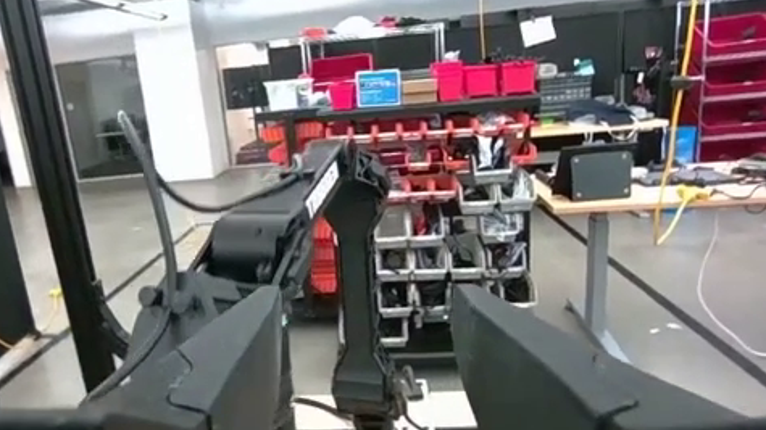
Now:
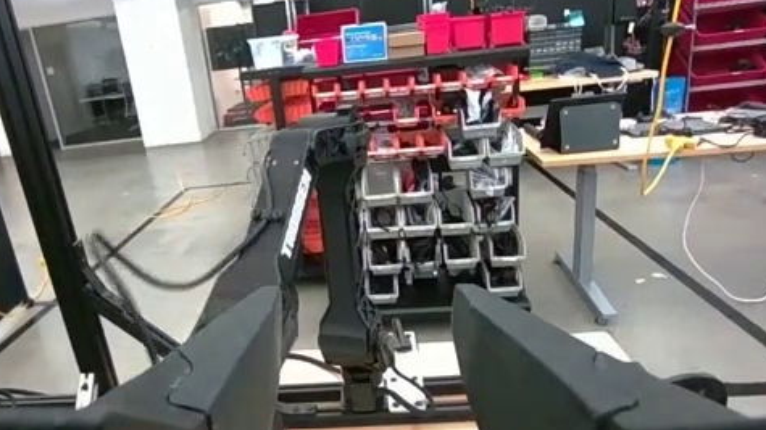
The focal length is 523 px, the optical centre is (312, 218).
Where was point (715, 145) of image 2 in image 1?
[728, 196]
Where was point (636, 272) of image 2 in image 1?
[650, 322]
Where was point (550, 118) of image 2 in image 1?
[561, 165]
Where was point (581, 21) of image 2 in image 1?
[591, 70]
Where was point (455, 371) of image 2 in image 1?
[467, 418]
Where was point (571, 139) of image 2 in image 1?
[583, 186]
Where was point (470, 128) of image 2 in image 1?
[481, 173]
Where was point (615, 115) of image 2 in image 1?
[626, 163]
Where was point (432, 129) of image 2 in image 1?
[444, 174]
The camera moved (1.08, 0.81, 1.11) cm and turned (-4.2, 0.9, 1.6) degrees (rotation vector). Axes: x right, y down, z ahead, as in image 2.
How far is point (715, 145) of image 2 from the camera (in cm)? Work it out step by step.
Match in image 1: (728, 196)
Lens distortion: small
With the camera's turn undone = (728, 196) rotated by (4.2, -0.9, -1.6) degrees = (716, 146)
Parallax in x = 716 − 715 = 1 px, too small to triangulate
Depth by eye ≈ 204.7 cm
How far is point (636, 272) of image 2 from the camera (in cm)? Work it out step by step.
Match in image 1: (650, 322)
Lens distortion: small
With the camera's turn undone = (650, 322) rotated by (4.2, -0.9, -1.6) degrees = (637, 273)
Parallax in x = 637 − 636 = 1 px, too small to triangulate
Depth by eye ≈ 279.0 cm
